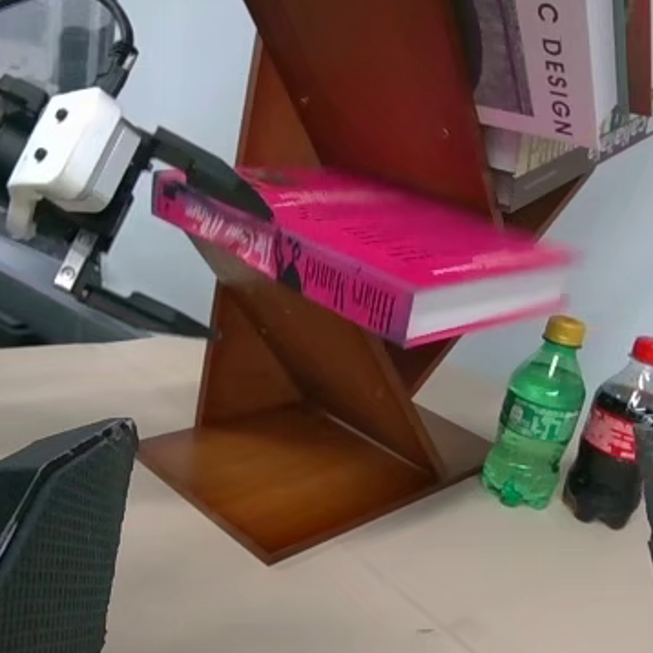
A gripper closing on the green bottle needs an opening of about 2.3 inches.
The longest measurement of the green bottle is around 6.2 inches.
